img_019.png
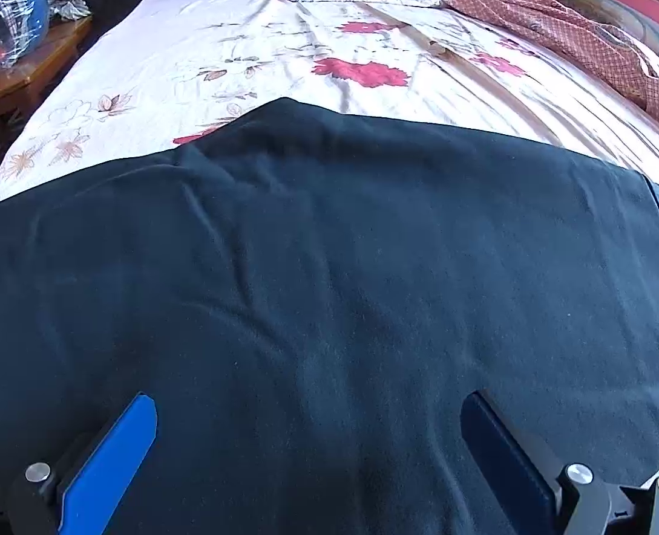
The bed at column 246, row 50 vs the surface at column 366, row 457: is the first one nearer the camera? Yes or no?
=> No.
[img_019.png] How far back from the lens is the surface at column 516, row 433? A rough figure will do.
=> 0.08 m.
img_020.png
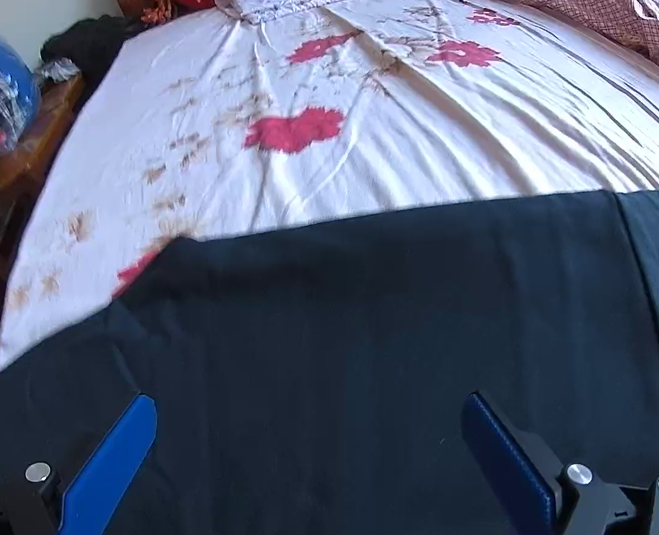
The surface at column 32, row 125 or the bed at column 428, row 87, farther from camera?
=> The surface at column 32, row 125.
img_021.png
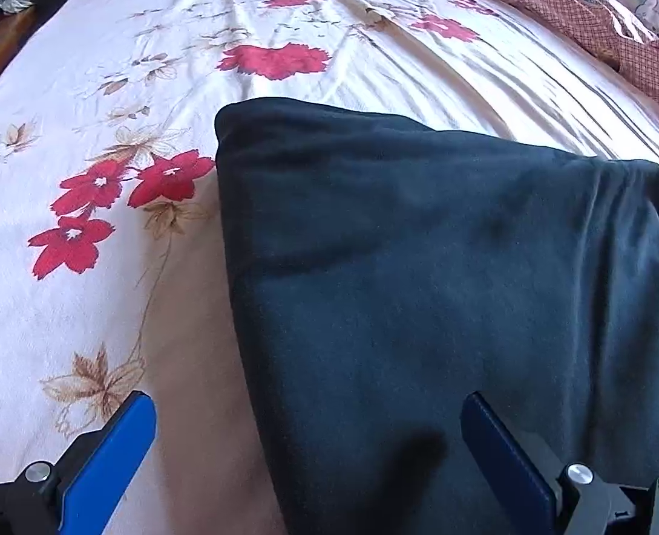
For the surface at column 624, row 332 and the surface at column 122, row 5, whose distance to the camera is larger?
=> The surface at column 122, row 5.
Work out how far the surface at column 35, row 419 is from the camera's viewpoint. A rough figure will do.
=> 0.12 m.
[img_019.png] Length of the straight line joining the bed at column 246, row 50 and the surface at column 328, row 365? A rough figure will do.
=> 0.41 m.
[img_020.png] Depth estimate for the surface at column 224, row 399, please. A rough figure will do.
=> 0.19 m.
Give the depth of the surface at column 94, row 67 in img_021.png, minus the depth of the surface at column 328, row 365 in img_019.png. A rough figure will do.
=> 0.17 m.
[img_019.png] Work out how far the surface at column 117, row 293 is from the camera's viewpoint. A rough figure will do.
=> 0.14 m.
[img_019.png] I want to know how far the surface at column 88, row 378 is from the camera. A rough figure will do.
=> 0.11 m.
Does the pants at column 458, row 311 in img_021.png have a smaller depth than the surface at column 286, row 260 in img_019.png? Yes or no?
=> Yes.
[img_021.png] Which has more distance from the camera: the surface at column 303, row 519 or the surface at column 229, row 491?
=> The surface at column 229, row 491.
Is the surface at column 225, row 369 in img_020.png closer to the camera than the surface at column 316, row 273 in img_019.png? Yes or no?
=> No.
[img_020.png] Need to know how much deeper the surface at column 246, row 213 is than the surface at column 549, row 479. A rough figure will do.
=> 0.23 m.
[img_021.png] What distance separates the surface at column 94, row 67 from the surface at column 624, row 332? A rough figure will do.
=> 0.50 m.
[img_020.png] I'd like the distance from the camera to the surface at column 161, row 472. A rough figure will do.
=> 0.17 m.
